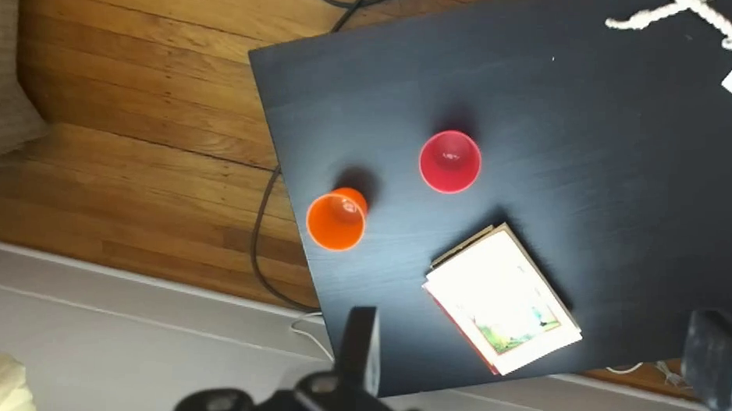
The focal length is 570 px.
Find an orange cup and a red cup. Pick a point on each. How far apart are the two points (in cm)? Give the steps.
Orange cup: pixel (336, 211), depth ≈ 81.8 cm
Red cup: pixel (451, 153), depth ≈ 78.2 cm
Gap in the image plane ≈ 17.9 cm
Depth gap = 81.8 − 78.2 = 3.6 cm
Total distance = √(gap in the image plane² + depth gap²) = √(17.9² + 3.6²) = 18.3 cm
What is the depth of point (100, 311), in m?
1.197
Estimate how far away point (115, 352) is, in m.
1.080
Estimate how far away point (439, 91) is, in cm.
75.4
